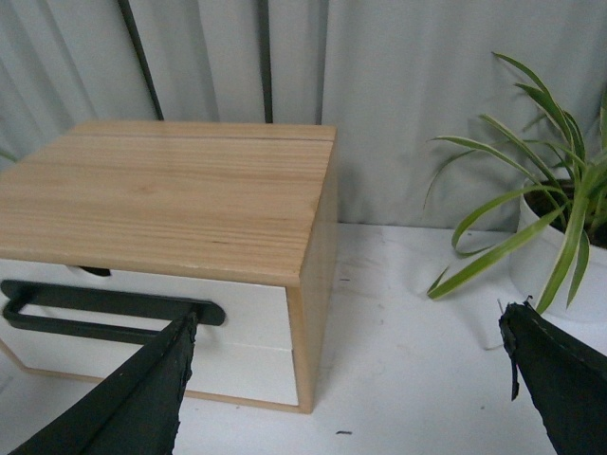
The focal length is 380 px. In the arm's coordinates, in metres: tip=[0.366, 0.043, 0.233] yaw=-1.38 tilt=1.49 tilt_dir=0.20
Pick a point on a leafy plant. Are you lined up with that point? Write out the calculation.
Leafy plant: at (580, 209)
Where the gripper would land if it went straight down: below the picture
Offset right in the picture ≈ 0.269 m
Offset up in the picture ≈ 0.264 m
Picture right, in the arm's axes = (cos(yaw), sin(yaw)) = (cos(-1.38), sin(-1.38)) = (0.190, -0.982)
Picture up, in the arm's axes = (-sin(yaw), cos(yaw)) = (0.982, 0.190)
Move = offset right × picture right + offset up × picture up = 0.269 × (0.190, -0.982) + 0.264 × (0.982, 0.190) = (0.310, -0.214) m
Goal = tip + move = (0.366, 0.043) + (0.310, -0.214) = (0.676, -0.171) m
Length of the move = √(0.310² + (-0.214)²) = 0.377 m
Lined up (within 0.02 m)? 0.377 ≥ 0.02, so no
